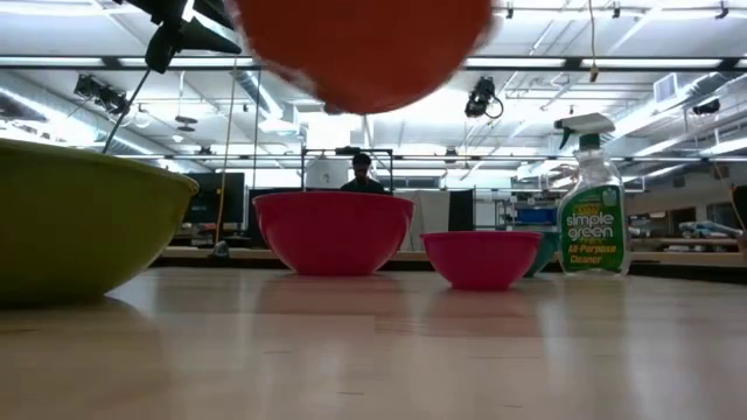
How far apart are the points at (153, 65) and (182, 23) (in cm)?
6.9
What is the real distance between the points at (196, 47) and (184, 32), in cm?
2.1
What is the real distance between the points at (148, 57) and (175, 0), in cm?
8.5
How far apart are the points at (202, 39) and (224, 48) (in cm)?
2.8
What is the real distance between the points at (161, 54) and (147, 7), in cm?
5.8
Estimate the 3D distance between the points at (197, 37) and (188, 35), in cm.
1.1
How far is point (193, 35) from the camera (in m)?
0.495
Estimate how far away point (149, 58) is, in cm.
50.3
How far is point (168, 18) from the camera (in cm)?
48.5
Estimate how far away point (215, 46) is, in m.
0.506
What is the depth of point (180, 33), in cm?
48.9
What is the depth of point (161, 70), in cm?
51.5
